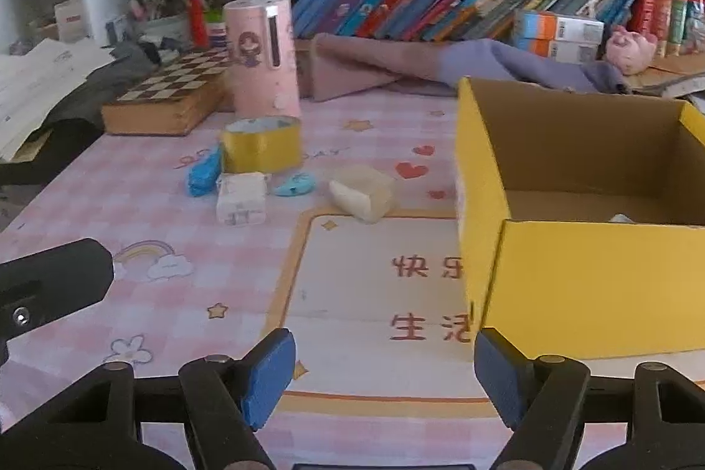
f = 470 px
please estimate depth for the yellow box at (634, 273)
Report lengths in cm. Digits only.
24.5
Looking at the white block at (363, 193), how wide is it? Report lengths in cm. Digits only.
6.6
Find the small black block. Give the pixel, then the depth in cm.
not in frame
